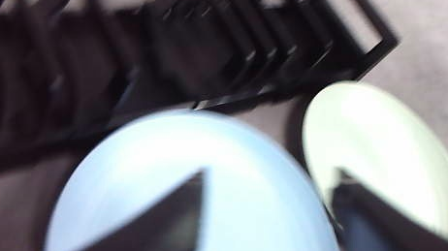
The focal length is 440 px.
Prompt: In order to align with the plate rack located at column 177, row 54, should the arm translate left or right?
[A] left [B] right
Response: A

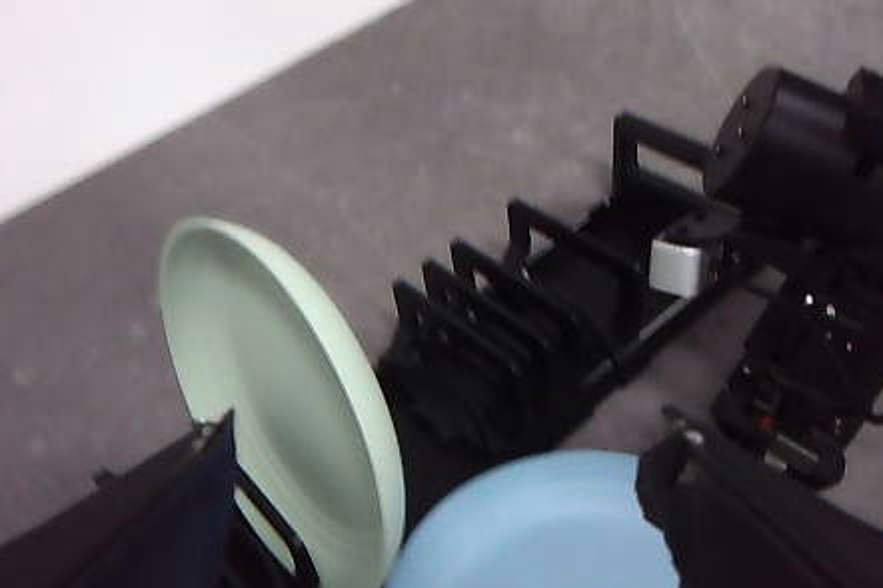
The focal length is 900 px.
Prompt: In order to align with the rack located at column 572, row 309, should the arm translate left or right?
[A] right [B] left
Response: A

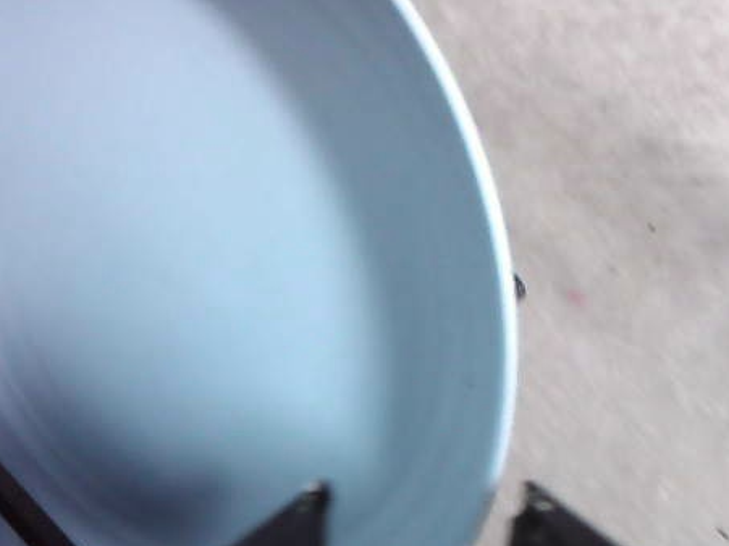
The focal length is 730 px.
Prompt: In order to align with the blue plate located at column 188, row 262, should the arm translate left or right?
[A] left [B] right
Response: A

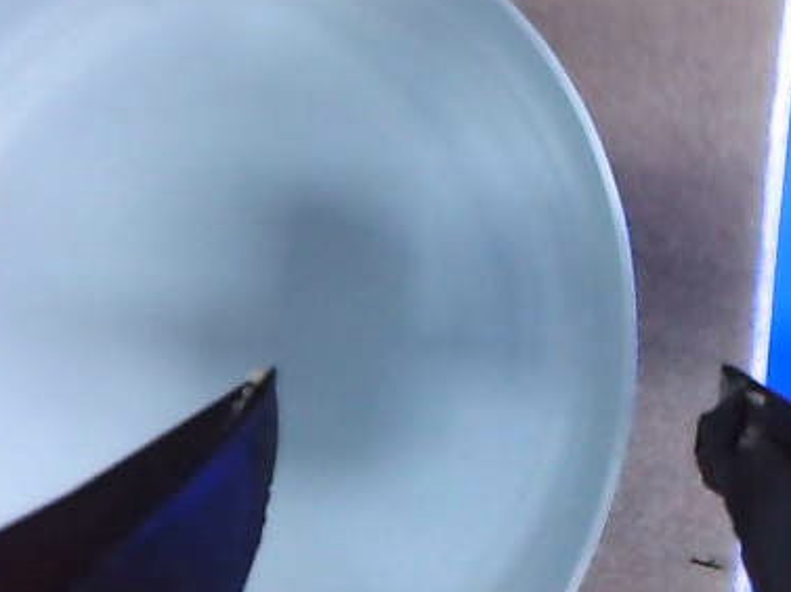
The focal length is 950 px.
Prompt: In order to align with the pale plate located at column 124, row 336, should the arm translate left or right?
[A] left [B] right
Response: A

